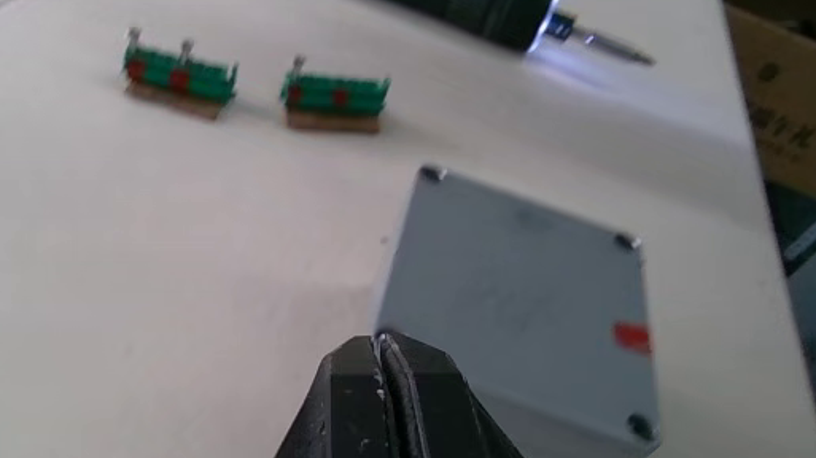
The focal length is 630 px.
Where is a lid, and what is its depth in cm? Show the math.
Location: (514, 299)
Opposite edges: (395, 259), (649, 351)
Apparent span = sqrt((649 - 395)^2 + (351 - 259)^2) = 270 px
True span ≈ 7.1 cm
Distance from the camera = focal length * true span / apparent span = 630 * 7.1 / 270 = 16.6 cm
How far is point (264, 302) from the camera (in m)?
0.219
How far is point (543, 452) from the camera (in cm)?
15.7
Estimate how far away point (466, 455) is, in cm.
6.6
